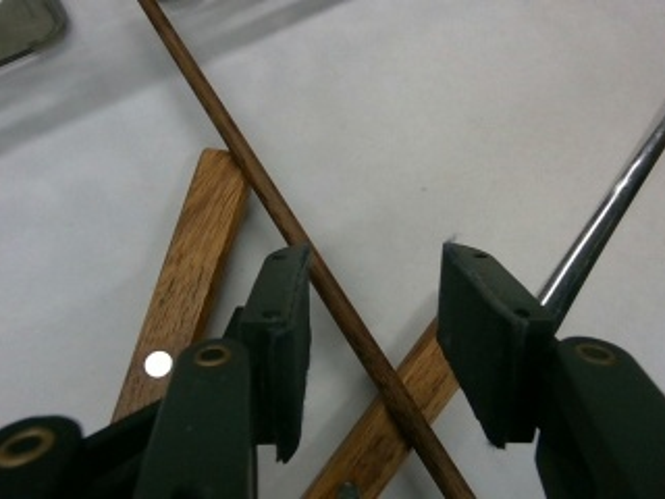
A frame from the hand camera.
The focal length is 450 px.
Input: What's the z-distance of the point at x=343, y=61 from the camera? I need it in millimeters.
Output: Looks like 153 mm.
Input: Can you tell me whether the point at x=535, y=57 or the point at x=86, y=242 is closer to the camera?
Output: It's the point at x=86, y=242.
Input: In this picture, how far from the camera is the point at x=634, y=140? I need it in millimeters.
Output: It's about 159 mm away.
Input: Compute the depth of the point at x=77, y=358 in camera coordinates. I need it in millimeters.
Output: About 119 mm from the camera.
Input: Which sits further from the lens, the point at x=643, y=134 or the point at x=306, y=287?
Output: That's the point at x=643, y=134.
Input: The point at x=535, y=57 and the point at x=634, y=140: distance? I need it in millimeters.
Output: 47 mm or so.
